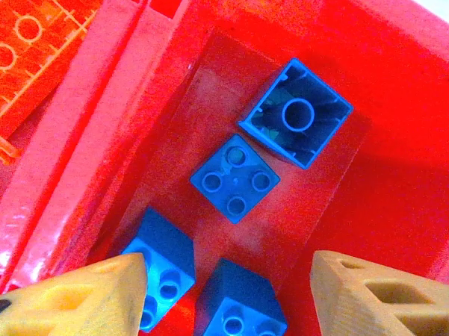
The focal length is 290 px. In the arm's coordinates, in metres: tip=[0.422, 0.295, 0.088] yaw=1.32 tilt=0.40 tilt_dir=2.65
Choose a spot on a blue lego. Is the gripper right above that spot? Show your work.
Blue lego: pixel (237, 304)
Going straight down, the gripper lands at: (214, 214)
Offset right in the image ≈ 0.008 m
Offset up in the image ≈ -0.030 m
Image right, in the arm's axes = (cos(yaw), sin(yaw)) = (cos(1.32), sin(1.32)) = (0.248, 0.969)
Image up, in the arm's axes = (-sin(yaw), cos(yaw)) = (-0.969, 0.248)
Move = offset right × image right + offset up × image up = 0.008 × (0.248, 0.969) + (-0.030) × (-0.969, 0.248) = (0.031, 0.000) m
Target = tip + move = (0.422, 0.295) + (0.031, 0.000) = (0.453, 0.295) m
Distance to move = √(0.031² + 0.000²) = 0.031 m
Lined up (within 0.02 m)? 0.031 ≥ 0.02, so no
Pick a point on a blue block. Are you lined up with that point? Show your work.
Blue block: pixel (299, 113)
Going straight down, the gripper lands at: (214, 214)
Offset right in the image ≈ 0.034 m
Offset up in the image ≈ 0.051 m
Image right, in the arm's axes = (cos(yaw), sin(yaw)) = (cos(1.32), sin(1.32)) = (0.248, 0.969)
Image up, in the arm's axes = (-sin(yaw), cos(yaw)) = (-0.969, 0.248)
Move = offset right × image right + offset up × image up = 0.034 × (0.248, 0.969) + 0.051 × (-0.969, 0.248) = (-0.041, 0.046) m
Target = tip + move = (0.422, 0.295) + (-0.041, 0.046) = (0.381, 0.341) m
Distance to move = √((-0.041)² + 0.046²) = 0.062 m
Lined up (within 0.02 m)? 0.062 ≥ 0.02, so no
